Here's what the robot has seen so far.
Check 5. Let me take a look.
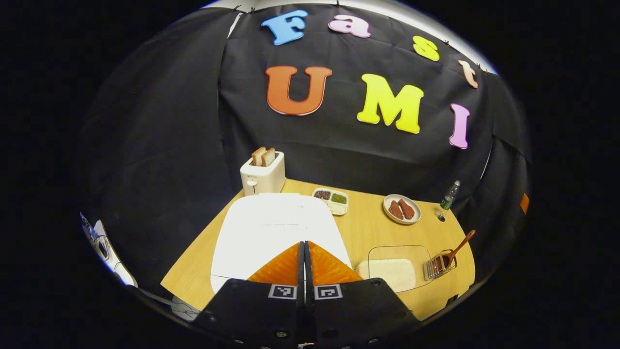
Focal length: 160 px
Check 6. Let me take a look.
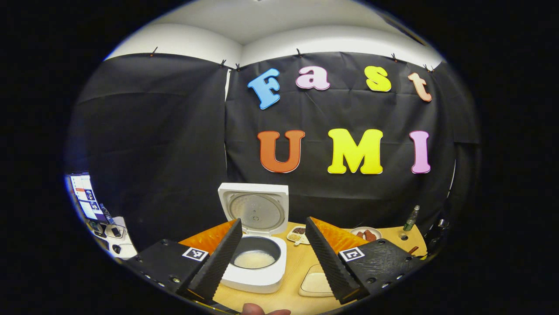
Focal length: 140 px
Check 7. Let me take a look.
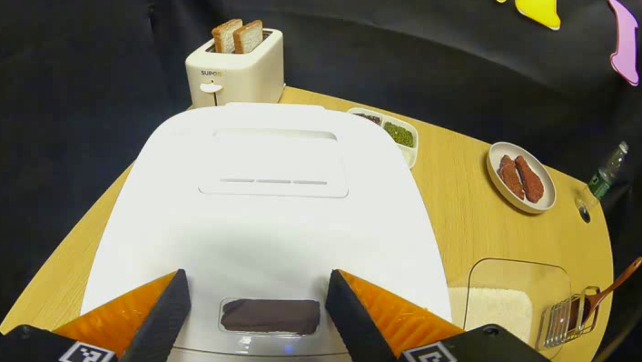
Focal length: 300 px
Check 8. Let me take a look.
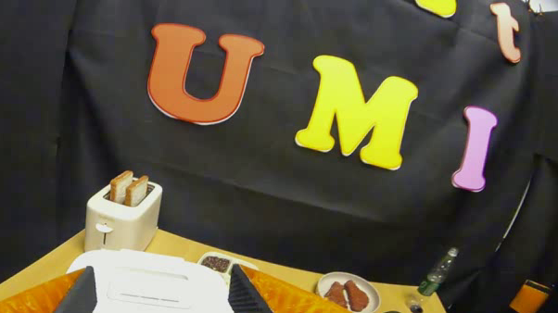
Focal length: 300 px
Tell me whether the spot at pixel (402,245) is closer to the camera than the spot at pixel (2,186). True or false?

False.

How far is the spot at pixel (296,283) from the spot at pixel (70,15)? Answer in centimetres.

101.3

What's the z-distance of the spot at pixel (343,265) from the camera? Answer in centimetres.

89.7

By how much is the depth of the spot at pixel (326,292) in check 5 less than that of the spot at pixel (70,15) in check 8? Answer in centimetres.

51.3

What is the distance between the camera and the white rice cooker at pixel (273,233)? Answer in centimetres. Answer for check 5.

22.0

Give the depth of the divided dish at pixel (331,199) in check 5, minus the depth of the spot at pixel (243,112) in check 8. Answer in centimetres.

-15.9

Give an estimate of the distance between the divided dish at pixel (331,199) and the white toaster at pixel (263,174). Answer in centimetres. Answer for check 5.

29.1

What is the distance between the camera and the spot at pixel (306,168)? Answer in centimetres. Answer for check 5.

75.0

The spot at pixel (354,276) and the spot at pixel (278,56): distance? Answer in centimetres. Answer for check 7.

46.1

